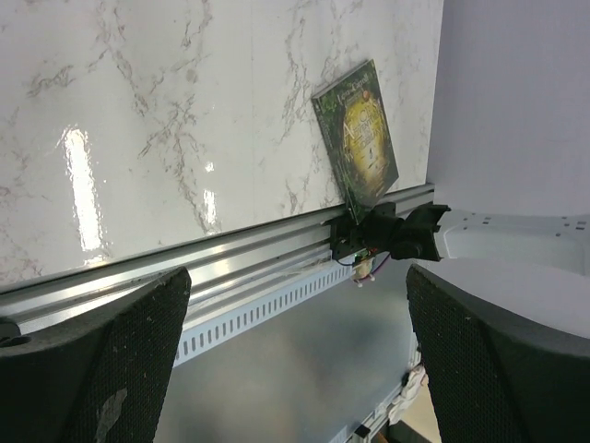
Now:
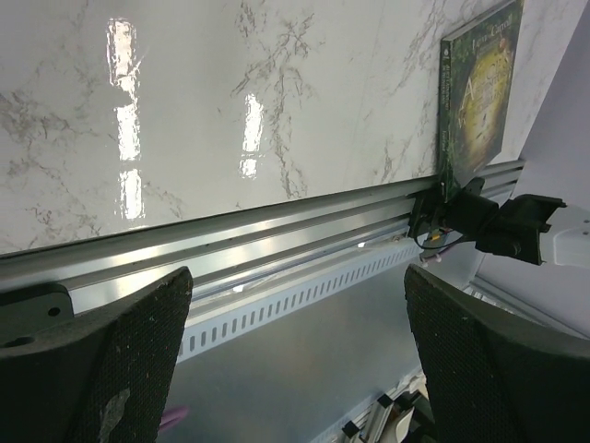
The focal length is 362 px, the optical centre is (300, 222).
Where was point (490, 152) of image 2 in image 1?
[388, 178]
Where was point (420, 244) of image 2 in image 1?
[349, 265]
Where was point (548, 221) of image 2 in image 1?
[438, 223]
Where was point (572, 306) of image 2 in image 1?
[506, 301]
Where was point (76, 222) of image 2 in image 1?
[21, 266]
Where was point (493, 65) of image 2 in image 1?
[363, 111]
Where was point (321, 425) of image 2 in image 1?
out of view
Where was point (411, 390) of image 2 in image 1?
[392, 420]
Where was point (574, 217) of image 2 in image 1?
[457, 217]
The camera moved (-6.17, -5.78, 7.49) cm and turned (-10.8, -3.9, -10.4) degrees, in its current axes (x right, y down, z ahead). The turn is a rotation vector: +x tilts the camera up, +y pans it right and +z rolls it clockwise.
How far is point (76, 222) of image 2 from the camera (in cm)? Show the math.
In image 1: (21, 266)
Lens distortion: small
Corrected for the turn = (21, 266) rotated by (10.8, 3.9, 10.4) degrees = (59, 151)
Shift in y = 151 − 222 = -71 px
Pixels from centre = 151 − 222 = -71 px
Depth = (focal length × move down − pixels from centre × move ahead) ÷ shift = (362 × (-5.78) − (-71) × 7.49) ÷ (-71) = (-2092.36 − (-531.79)) ÷ (-71) = -1560.57 ÷ (-71) = 22.0 cm
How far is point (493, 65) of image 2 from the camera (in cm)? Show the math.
In image 1: (363, 111)
Lens distortion: small
Corrected for the turn = (363, 111) rotated by (10.8, 3.9, 10.4) degrees = (422, 46)
Shift in x = 422 − 493 = -71 px
Pixels from centre = 422 − 300 = 122 px
Depth = (focal length × move right − pixels from centre × move ahead) ÷ shift = (362 × (-6.17) − 122 × 7.49) ÷ (-71) = (-2233.54 − 913.78) ÷ (-71) = -3147.32 ÷ (-71) = 44.3 cm
